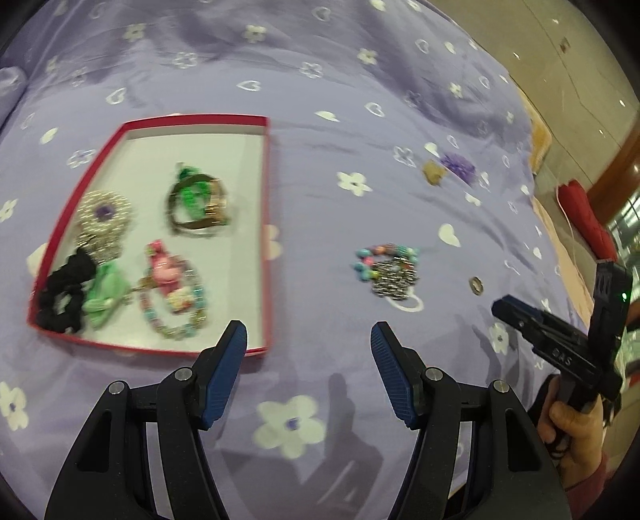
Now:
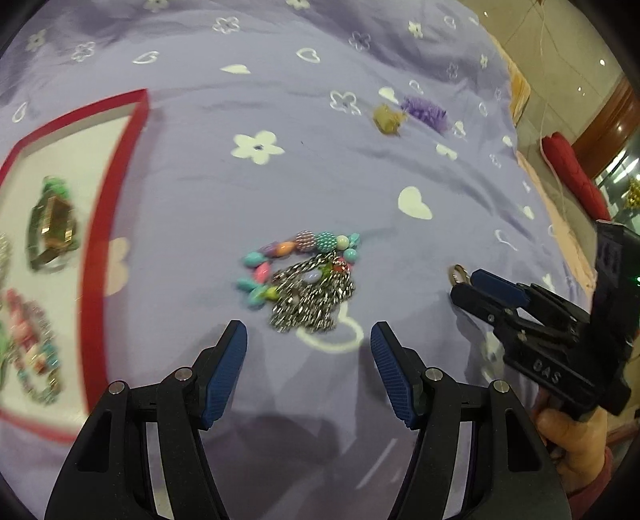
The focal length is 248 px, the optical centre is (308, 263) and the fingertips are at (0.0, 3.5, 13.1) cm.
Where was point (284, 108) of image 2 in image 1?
[366, 156]
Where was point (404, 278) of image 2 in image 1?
[443, 279]
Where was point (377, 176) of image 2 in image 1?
[427, 214]
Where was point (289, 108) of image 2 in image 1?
[369, 157]
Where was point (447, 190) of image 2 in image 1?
[472, 228]
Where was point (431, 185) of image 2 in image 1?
[461, 224]
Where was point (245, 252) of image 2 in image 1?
[357, 248]
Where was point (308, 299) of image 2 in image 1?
[393, 281]
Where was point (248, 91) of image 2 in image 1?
[340, 138]
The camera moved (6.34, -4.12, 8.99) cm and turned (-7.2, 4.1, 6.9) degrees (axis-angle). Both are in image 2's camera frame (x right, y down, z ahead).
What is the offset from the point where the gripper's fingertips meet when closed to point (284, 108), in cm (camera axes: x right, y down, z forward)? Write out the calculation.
Match in image 1: (366, 156)
Lens distortion: too large to triangulate
Depth by eye ≈ 21.5 cm
Right of the camera ≈ -2.5 cm
Down from the camera ≈ -15.8 cm
Offset = (right, down, depth) − fingertips = (-2.5, -15.8, 21.5) − (0.0, 3.5, 13.1) = (-2.5, -19.3, 8.4) cm
Between the fingers? no
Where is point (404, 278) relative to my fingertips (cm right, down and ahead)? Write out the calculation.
Match in image 1: (443, 279)
Lens distortion: significant, but it mostly cancels in the depth
Corrected for the turn = (443, 279) rotated by (7.2, -4.1, -6.9) degrees = (420, 233)
Parallax in y = 233 − 278 = -45 px
Pixels from centre = 233 − 263 = -30 px
Depth = (focal length × move down − pixels from centre × move ahead) ÷ parallax = (248 × (-4.12) − (-30) × 8.99) ÷ (-45) = (-1021.76 − (-269.7)) ÷ (-45) = -752.06 ÷ (-45) = 16.7 cm
Right of the camera ≈ 6.8 cm
Down from the camera ≈ 1.0 cm
Offset = (right, down, depth) − fingertips = (6.8, 1.0, 16.7) − (0.0, 3.5, 13.1) = (6.8, -2.5, 3.6) cm
Between the fingers? no
